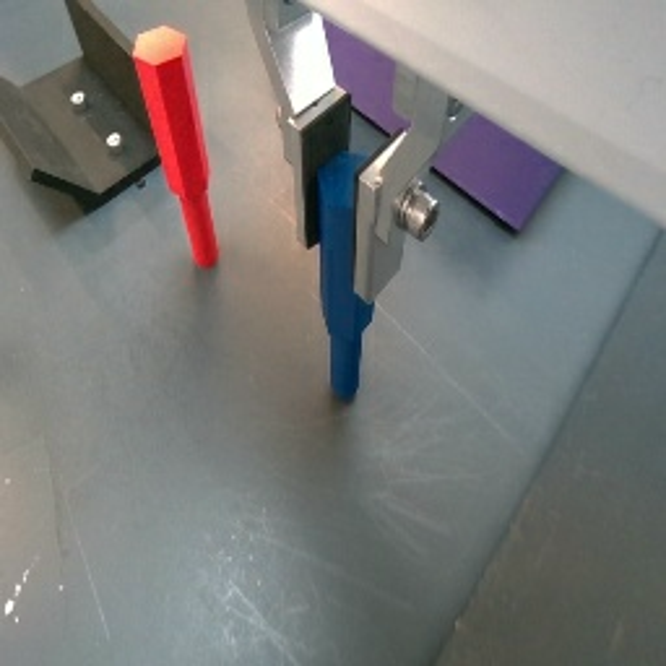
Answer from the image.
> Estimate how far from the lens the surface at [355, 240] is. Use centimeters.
13.9 cm, roughly.
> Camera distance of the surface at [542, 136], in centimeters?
The depth is 6.4 cm.
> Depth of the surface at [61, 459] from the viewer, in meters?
Around 0.196 m.
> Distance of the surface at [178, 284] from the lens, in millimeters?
Roughly 241 mm.
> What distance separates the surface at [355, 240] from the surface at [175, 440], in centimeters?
Somewhere around 12.3 cm.
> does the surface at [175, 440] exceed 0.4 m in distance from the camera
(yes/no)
No.
